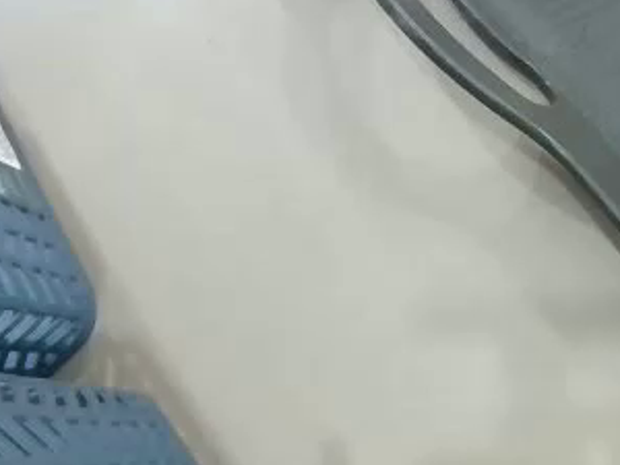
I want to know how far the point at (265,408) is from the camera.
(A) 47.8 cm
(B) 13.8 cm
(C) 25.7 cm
(C)
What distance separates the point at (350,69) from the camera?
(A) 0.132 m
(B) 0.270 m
(B)
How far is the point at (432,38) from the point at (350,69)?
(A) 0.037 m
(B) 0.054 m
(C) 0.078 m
(B)
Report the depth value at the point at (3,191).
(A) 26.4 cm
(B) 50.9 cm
(A)
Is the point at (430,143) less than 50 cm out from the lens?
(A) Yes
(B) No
(A)
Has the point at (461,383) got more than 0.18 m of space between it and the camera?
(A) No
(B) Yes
(B)
